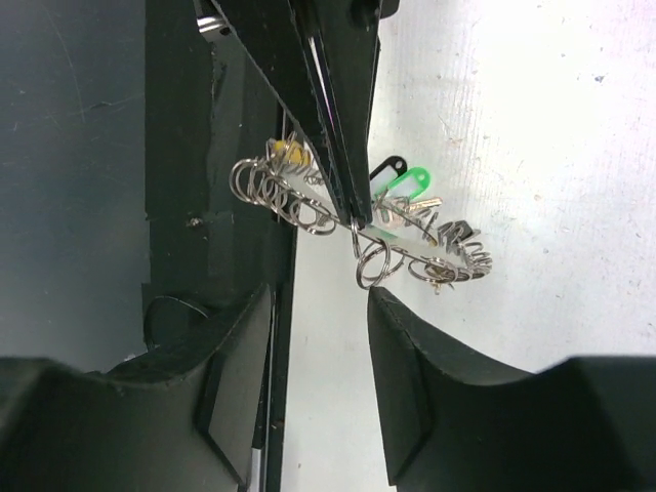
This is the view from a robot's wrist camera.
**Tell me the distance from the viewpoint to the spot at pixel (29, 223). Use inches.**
17.2 inches

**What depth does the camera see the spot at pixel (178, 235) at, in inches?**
15.5 inches

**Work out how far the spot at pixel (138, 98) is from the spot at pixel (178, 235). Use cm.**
13.5 centimeters

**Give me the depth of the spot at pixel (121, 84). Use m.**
0.383 meters

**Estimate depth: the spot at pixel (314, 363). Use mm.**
381 millimeters

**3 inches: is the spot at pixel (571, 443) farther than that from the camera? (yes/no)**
no

